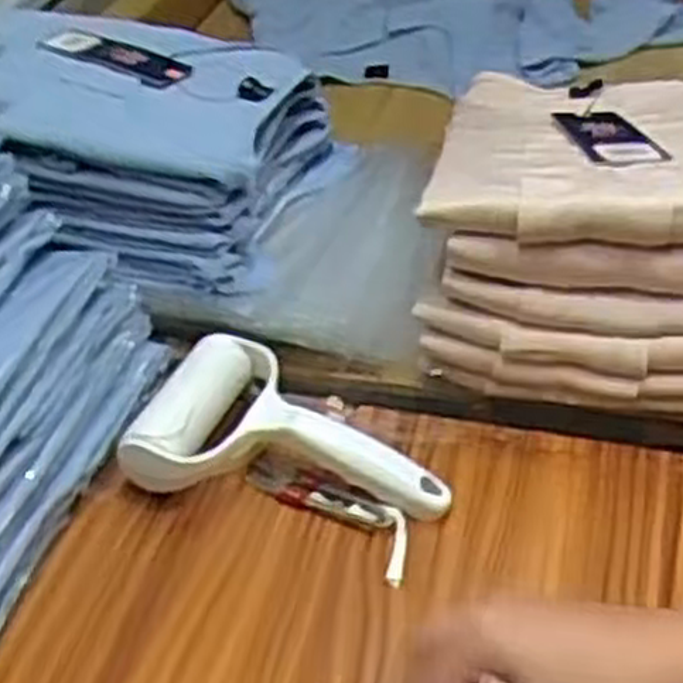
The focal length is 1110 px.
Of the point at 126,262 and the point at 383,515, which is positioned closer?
the point at 383,515

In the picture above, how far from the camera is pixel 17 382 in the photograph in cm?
62.3

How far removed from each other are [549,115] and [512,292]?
179 millimetres

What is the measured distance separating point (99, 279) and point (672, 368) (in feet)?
1.162

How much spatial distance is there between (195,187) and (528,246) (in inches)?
8.73

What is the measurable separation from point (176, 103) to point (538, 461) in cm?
34.3

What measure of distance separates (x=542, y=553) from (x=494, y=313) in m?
0.142

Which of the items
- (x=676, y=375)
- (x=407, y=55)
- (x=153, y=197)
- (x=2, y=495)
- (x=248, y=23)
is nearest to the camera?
(x=2, y=495)

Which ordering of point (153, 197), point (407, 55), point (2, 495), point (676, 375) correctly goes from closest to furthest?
point (2, 495) < point (676, 375) < point (153, 197) < point (407, 55)

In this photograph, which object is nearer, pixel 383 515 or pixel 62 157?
pixel 383 515

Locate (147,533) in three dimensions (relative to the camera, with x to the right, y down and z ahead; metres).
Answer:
(-0.114, 0.113, 0.654)

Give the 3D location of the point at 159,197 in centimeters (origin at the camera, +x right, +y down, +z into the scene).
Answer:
(-12.2, -9.6, 73.3)

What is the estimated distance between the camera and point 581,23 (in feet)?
3.893

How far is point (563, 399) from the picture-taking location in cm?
69.3

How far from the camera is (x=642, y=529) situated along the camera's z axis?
0.648 metres

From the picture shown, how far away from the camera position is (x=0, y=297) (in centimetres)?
66.4

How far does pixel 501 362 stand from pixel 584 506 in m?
0.098

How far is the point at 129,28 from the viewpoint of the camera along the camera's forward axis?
84.3 centimetres

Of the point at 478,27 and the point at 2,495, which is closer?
the point at 2,495

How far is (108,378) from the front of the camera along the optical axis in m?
0.702

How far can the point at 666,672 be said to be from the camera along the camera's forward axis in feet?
1.423

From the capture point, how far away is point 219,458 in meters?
0.656

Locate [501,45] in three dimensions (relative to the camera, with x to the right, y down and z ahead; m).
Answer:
(0.167, -0.309, 1.156)
